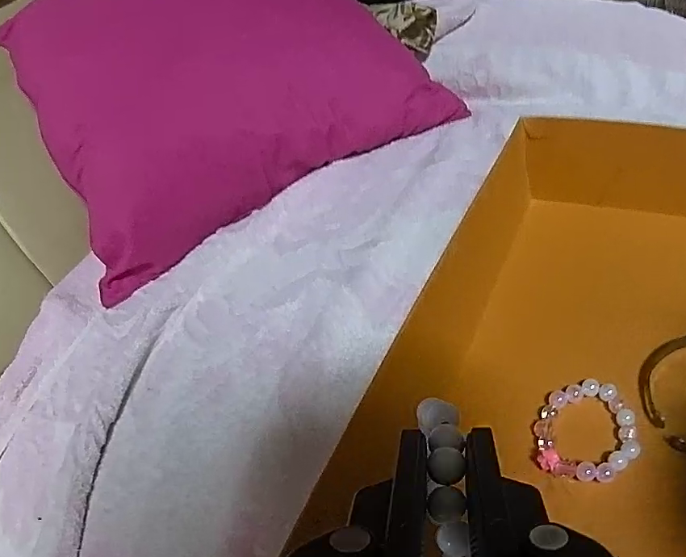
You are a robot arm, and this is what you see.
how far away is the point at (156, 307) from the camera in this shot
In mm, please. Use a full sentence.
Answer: The range from the camera to the point at (156, 307) is 354 mm.
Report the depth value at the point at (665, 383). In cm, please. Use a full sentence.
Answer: The depth of the point at (665, 383) is 17.5 cm.
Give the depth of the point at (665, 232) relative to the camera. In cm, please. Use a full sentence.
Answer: From the lens, the point at (665, 232) is about 24.3 cm away.
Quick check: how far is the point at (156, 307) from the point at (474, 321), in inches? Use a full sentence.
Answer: The actual distance between the point at (156, 307) and the point at (474, 321) is close to 9.4 in.
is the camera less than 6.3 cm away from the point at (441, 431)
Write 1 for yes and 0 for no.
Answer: 0
